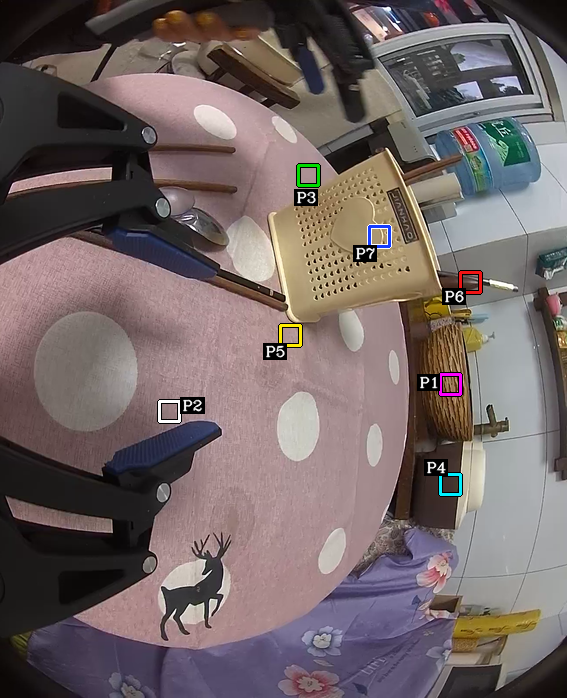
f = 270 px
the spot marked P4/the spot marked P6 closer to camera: The spot marked P6
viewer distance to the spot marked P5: 274 millimeters
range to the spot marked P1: 603 millimeters
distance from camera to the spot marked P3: 387 millimeters
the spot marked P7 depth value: 202 millimeters
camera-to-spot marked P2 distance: 163 millimeters
